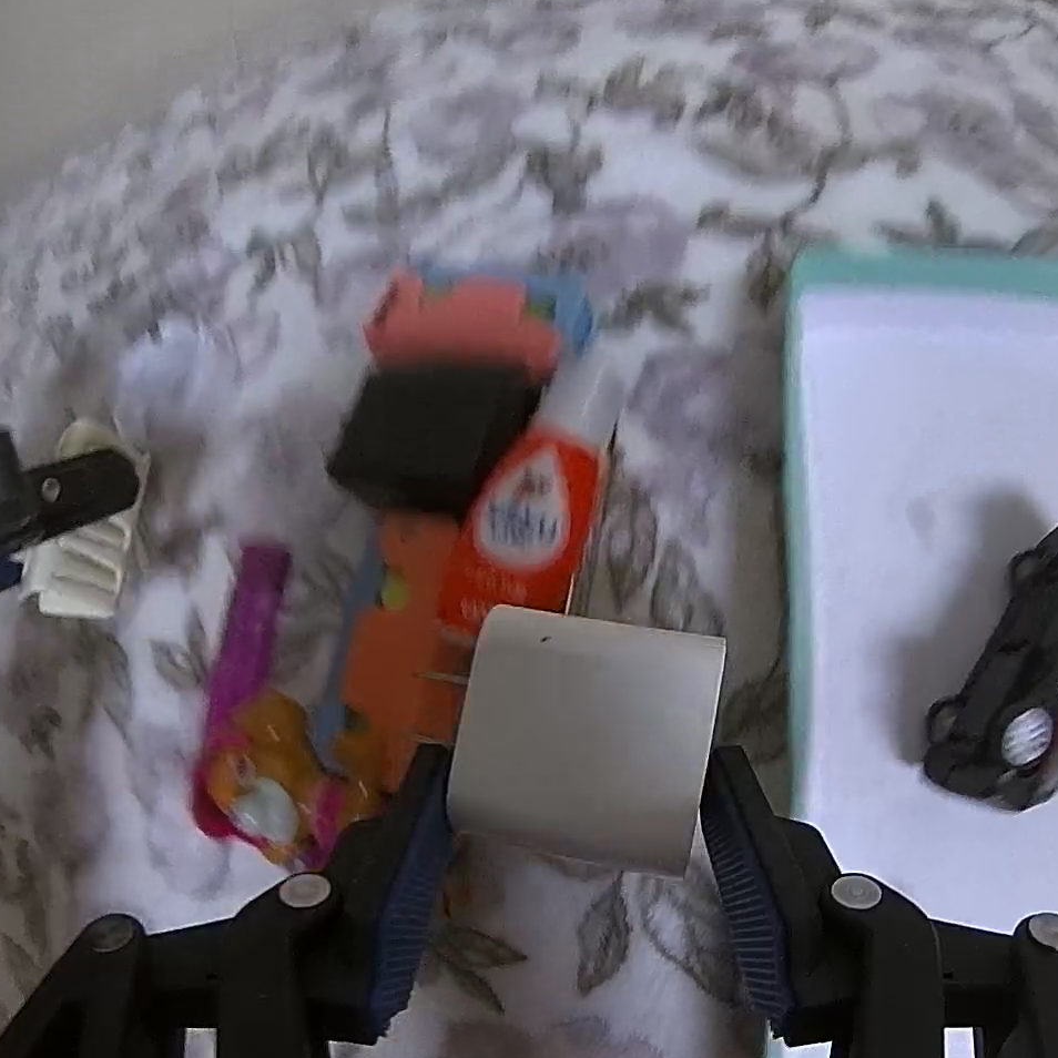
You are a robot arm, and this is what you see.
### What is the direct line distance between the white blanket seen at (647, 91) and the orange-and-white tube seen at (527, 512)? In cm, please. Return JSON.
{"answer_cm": 21.9}

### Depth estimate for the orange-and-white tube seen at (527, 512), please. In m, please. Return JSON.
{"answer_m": 0.152}

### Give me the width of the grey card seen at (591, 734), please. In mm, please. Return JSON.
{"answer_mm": 41}

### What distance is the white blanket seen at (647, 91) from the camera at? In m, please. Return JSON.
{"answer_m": 0.238}

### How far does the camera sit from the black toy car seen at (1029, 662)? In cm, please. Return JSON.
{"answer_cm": 11.7}

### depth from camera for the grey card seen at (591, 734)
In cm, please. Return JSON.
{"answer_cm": 10.9}

